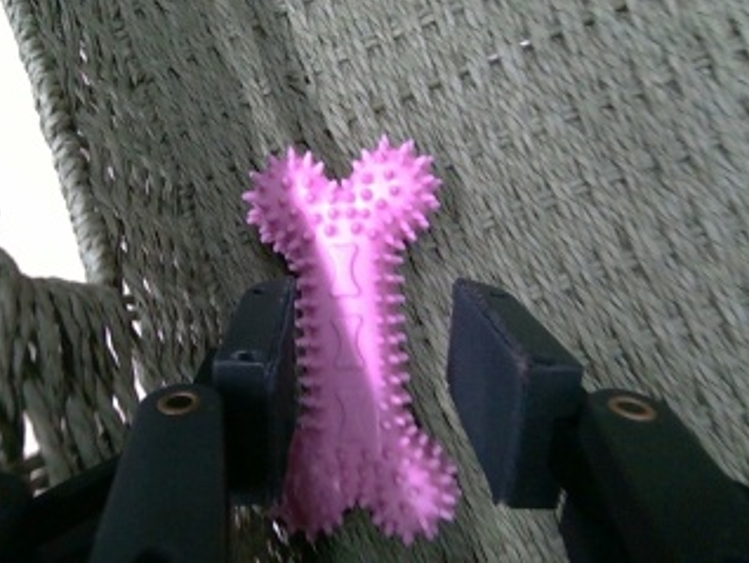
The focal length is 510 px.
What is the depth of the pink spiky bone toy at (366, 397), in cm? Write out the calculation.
Actual size ≈ 9.7 cm
Endpoints: (340, 180), (383, 531)
Size in pixels = √((383 − 340)² + (531 − 180)²) = 354 px
Depth = focal length × actual size ÷ size in pixels = 510 × 9.7 ÷ 354 = 14.0 cm
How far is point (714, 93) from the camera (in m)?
0.158
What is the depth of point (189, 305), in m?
0.155
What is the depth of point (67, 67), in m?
0.131
